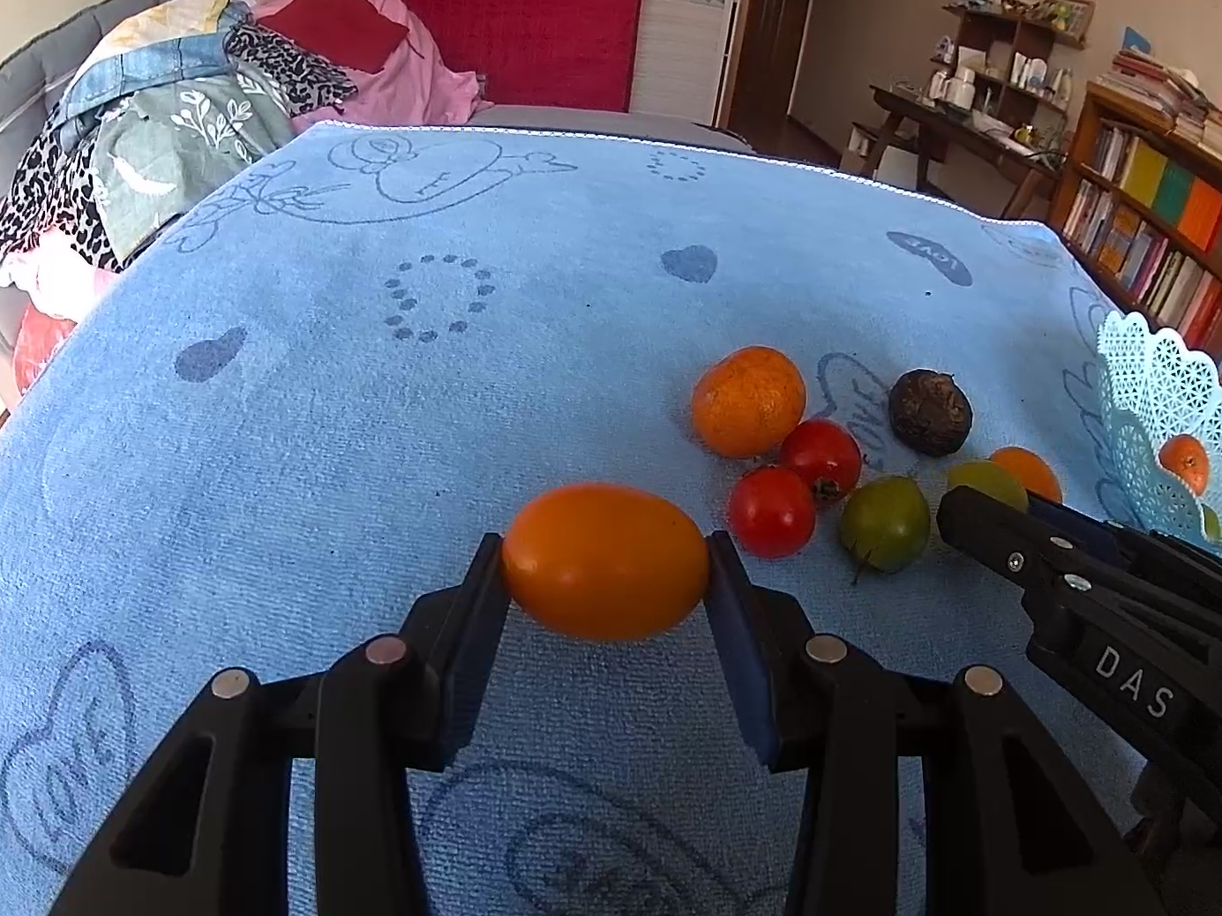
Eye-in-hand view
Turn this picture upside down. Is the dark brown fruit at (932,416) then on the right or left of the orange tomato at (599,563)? left
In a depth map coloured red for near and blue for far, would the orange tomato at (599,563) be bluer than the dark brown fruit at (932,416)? no
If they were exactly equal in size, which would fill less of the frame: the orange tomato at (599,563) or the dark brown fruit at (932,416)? the dark brown fruit
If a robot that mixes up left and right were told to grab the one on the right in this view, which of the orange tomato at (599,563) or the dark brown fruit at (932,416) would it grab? the orange tomato
